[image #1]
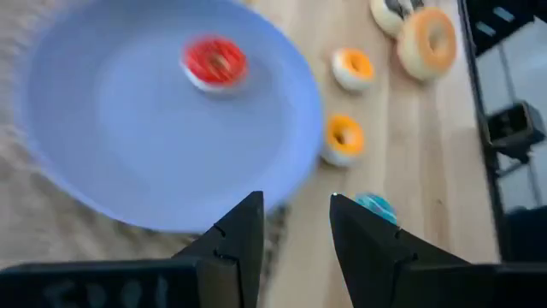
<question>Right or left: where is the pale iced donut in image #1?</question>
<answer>Right</answer>
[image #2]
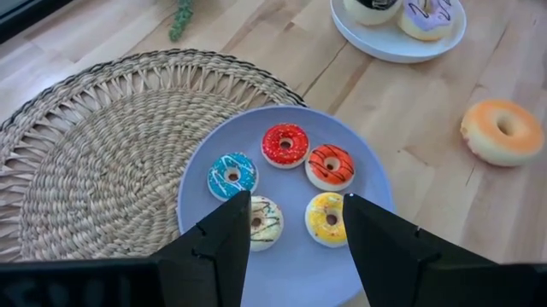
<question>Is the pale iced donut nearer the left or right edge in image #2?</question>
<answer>Right</answer>
